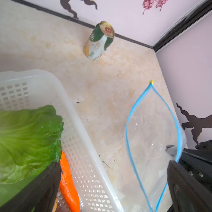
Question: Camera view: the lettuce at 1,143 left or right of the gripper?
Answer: left

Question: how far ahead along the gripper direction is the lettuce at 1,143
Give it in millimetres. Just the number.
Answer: 60

